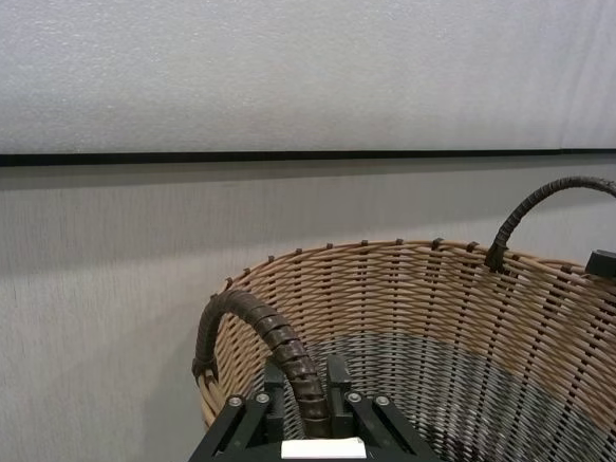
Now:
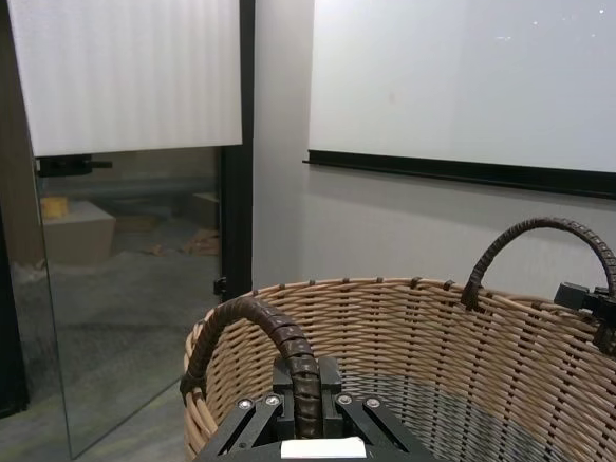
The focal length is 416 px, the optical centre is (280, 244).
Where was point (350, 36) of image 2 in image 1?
out of view
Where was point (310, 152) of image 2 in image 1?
hidden
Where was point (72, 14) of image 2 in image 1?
out of view
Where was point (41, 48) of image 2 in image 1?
out of view
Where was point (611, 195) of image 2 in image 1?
out of view
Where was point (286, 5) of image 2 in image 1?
out of view
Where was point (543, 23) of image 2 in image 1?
out of view
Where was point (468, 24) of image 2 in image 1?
out of view
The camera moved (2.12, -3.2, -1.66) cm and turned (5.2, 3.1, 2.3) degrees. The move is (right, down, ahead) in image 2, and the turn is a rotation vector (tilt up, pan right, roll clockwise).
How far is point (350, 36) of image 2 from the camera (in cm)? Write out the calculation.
Same point in image 1: out of view, so can't triangulate
Estimated depth ≈ 146.6 cm
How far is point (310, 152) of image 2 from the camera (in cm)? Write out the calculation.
Same point in image 1: hidden, so can't triangulate
Estimated depth ≈ 169.8 cm
